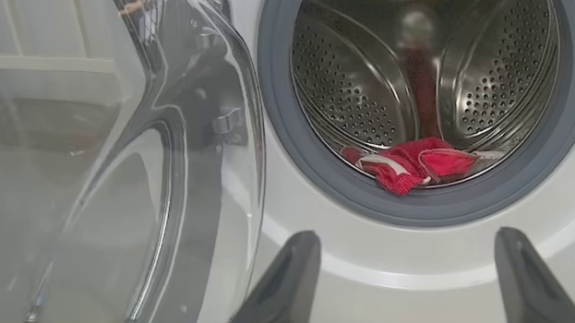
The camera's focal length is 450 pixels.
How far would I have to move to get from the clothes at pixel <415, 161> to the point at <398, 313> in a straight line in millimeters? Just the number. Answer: 198
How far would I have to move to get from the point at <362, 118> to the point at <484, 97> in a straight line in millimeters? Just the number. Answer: 229
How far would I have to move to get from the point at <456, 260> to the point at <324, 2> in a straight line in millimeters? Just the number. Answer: 492
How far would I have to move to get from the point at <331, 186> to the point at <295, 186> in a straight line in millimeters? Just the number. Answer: 40
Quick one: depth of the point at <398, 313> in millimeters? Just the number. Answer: 540
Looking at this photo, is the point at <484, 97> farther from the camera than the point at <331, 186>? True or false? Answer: True
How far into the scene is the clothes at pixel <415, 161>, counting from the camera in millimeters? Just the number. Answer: 576
